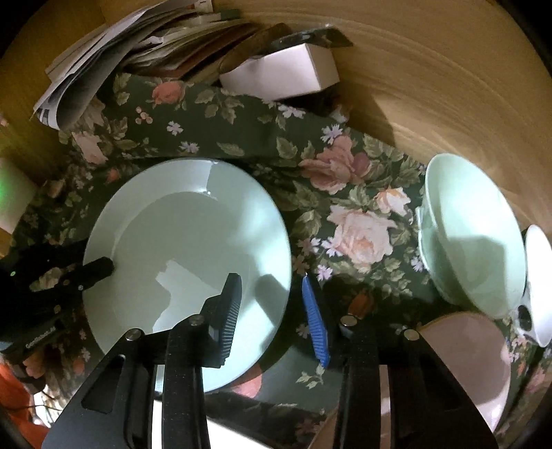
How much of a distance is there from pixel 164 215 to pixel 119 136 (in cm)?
8.0

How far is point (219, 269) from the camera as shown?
5.74 inches

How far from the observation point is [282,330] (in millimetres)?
126

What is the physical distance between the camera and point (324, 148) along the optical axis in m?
0.133

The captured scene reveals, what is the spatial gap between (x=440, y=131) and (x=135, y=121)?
0.832ft

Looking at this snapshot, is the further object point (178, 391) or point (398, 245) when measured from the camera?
point (398, 245)

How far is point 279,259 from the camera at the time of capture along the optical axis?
13.1 centimetres

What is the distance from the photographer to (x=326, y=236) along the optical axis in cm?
15.0

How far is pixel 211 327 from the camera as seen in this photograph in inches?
2.81

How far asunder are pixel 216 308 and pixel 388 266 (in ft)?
0.402

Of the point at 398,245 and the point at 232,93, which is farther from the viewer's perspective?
the point at 398,245

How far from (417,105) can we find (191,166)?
0.675 ft

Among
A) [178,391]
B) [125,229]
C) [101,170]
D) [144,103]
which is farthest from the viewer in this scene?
[101,170]

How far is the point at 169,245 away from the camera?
156 mm

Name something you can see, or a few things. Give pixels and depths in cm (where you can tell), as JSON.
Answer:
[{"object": "white spotted bowl", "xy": [538, 286]}, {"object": "white box", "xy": [286, 76], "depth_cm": 10.7}, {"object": "mint green plate", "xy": [186, 249], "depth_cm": 15.4}, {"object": "wooden back wall", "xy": [431, 86]}, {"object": "mint bowl", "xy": [473, 235]}, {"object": "cream mug", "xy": [13, 197]}]

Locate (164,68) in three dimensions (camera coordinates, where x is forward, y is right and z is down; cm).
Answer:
(9.3, -6.6, -10.0)

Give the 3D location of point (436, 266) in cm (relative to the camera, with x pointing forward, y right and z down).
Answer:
(11.2, 11.5, 2.5)

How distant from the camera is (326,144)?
131 millimetres
